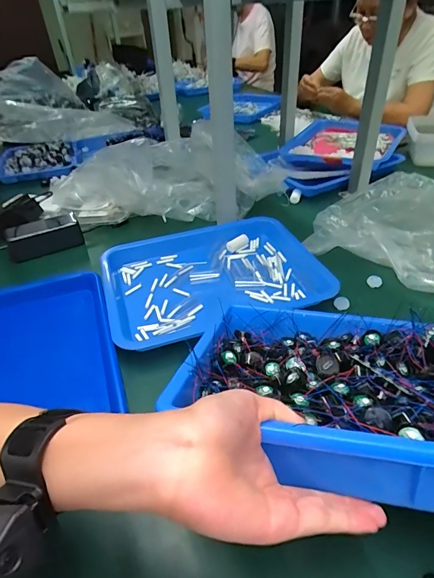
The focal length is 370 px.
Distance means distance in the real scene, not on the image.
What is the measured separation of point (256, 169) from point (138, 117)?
0.819m

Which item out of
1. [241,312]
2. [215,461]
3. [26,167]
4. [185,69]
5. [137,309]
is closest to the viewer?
[215,461]

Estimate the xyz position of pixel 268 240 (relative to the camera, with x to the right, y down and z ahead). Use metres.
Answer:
(0.096, -0.092, 0.693)

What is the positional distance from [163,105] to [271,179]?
515mm

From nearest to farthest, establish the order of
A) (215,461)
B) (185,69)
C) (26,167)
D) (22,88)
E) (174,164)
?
(215,461) → (174,164) → (26,167) → (22,88) → (185,69)

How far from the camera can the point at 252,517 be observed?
0.193 m

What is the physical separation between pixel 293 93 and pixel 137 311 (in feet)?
2.690

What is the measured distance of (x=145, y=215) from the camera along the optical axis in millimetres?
776

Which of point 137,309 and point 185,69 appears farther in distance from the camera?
point 185,69

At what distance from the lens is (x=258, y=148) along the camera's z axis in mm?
1278

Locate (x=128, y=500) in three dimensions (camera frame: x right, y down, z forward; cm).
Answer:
(-4.7, 11.1, 19.4)

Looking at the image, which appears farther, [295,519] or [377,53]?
[377,53]

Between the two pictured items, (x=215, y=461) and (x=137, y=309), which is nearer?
(x=215, y=461)

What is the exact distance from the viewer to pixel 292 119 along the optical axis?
1082 mm

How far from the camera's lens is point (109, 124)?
1235 millimetres

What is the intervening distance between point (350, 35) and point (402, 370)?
1559 millimetres

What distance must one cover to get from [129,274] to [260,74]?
230.5cm

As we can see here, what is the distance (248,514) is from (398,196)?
75.0 centimetres

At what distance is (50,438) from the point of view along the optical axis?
0.232 m

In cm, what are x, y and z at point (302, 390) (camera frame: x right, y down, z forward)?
(7.6, 9.0, 32.9)

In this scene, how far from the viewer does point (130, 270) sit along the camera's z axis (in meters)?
0.639

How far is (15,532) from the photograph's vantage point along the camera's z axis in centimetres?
19.4

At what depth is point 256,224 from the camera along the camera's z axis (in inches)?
27.23
